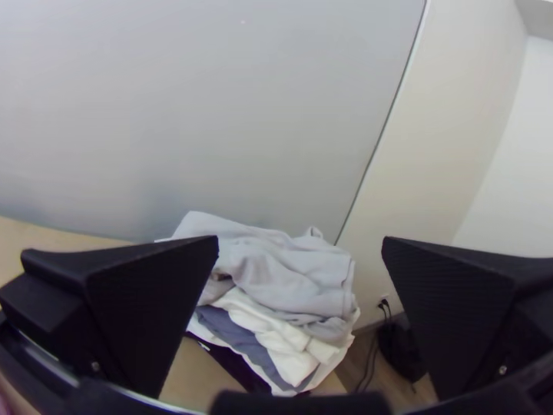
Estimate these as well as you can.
For this image, determine the depth of the point at 495,67.
The depth is 71.1 centimeters.
Distance between the point at 103,338 and the point at 495,67 please
The distance is about 132.0 centimeters.
Determine the distance from the point at 98,93 to the point at 267,307.
That's roughly 46.7 centimeters.
